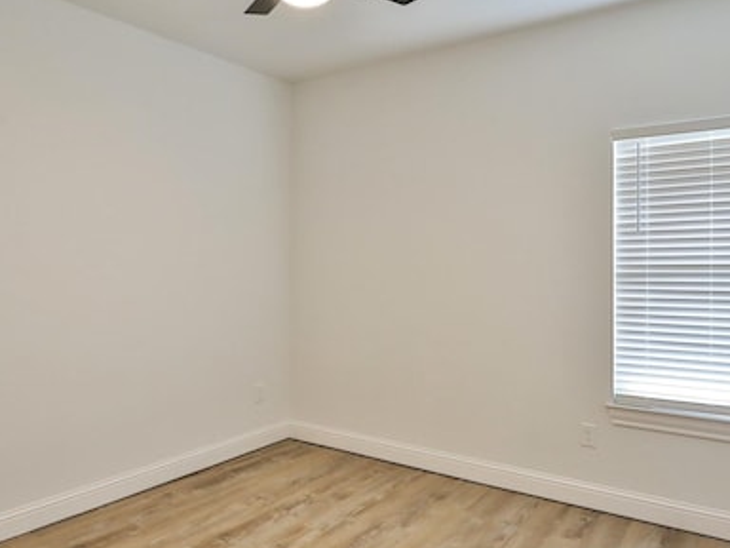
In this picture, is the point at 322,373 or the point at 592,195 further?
the point at 322,373

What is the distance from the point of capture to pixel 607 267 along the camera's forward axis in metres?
3.50

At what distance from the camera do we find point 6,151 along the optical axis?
2.82 metres

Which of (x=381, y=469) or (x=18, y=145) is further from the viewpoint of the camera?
(x=381, y=469)

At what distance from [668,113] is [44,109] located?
3.25 m

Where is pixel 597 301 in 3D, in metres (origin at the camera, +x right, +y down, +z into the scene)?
(1.28, 0.15, 3.53)

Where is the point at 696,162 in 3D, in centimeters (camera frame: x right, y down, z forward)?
(167, -57, 324)

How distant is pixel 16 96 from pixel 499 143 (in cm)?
274

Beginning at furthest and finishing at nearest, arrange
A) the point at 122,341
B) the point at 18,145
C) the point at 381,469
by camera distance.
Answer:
the point at 381,469 → the point at 122,341 → the point at 18,145

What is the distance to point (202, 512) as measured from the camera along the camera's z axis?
330cm

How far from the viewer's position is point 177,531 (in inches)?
121

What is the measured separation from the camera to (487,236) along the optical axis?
3.85 metres

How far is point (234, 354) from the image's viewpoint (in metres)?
4.23

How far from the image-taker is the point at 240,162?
425cm

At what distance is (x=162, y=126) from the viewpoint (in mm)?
3640

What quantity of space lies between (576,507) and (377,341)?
1556 mm

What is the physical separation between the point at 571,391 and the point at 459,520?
0.97 metres

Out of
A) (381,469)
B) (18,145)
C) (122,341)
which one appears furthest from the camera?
(381,469)

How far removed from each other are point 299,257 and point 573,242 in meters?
2.02

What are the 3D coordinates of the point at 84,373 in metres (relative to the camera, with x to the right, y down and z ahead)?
(-1.55, 0.55, 3.23)

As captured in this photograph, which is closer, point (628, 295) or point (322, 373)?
point (628, 295)

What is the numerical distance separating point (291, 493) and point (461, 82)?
2.74 m

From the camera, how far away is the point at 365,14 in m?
3.35
